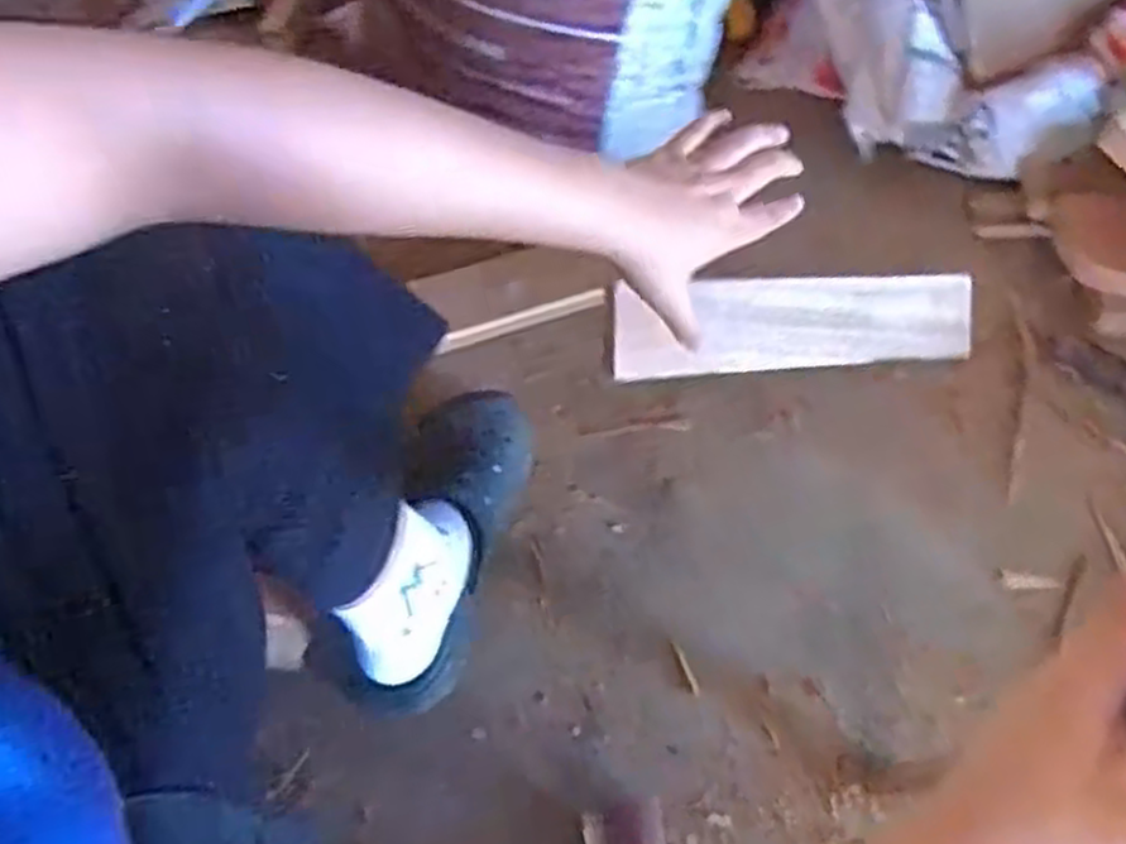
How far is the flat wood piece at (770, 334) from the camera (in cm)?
74.6
